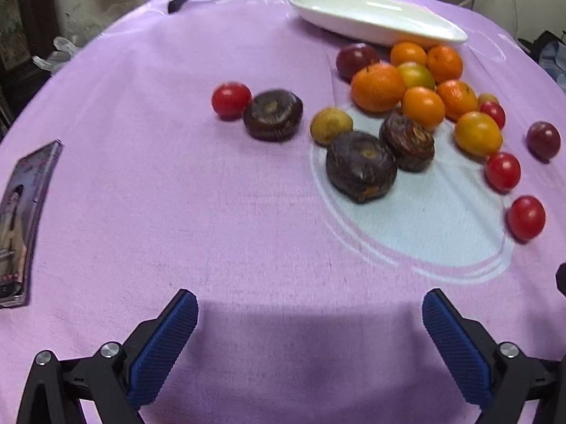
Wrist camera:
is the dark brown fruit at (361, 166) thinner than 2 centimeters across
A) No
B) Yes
A) No
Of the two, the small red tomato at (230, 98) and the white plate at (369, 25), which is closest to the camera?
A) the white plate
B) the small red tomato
B) the small red tomato
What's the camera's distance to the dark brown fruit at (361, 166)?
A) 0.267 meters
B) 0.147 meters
B) 0.147 meters
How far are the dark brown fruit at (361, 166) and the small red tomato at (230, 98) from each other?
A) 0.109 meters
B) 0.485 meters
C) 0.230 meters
A) 0.109 meters
